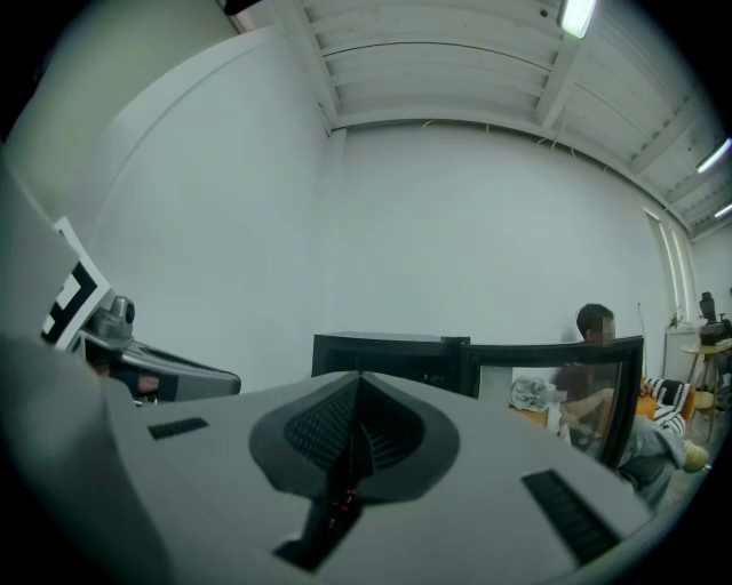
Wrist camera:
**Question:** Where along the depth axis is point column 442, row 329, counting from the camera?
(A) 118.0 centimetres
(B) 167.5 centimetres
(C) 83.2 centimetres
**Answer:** C

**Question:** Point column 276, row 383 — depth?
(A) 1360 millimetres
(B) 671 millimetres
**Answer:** B

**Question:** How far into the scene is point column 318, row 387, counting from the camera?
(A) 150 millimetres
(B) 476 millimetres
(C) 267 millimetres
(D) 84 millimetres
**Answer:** D

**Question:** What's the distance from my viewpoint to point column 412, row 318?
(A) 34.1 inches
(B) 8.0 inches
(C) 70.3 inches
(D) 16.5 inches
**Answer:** A

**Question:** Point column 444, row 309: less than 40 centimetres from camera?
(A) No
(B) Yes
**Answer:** A

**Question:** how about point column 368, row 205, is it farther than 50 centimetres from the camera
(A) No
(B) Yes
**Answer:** B

